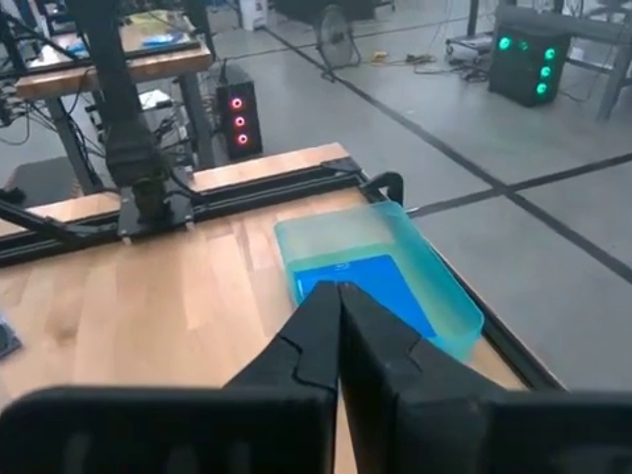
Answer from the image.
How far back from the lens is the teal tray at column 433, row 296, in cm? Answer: 55.4cm, roughly.
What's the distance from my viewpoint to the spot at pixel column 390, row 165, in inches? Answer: Close to 101.8in.
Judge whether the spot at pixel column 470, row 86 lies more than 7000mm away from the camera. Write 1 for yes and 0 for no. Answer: 0
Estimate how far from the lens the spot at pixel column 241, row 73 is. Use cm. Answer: I'd say 275.9cm.
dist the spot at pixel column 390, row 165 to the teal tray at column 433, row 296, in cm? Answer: That's roughly 211.6cm.
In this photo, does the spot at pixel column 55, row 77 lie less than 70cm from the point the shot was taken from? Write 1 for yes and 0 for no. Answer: 0
